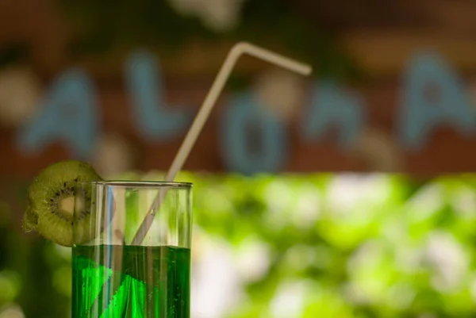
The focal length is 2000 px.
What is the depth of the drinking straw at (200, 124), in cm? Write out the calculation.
Opposite edges: (308, 64), (131, 243)
True span ≈ 13.6 cm
Span in pixels = √((308 − 131)² + (243 − 64)²) = 252 px
Distance = focal length × true span / span in pixels = 2000 × 13.6 / 252 = 107.9 cm
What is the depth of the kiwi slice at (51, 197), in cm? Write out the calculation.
Opposite edges: (80, 160), (45, 238)
True span ≈ 4.6 cm
Span in pixels = √((80 − 45)² + (238 − 160)²) = 85 px
Distance = focal length × true span / span in pixels = 2000 × 4.6 / 85 = 108.2 cm
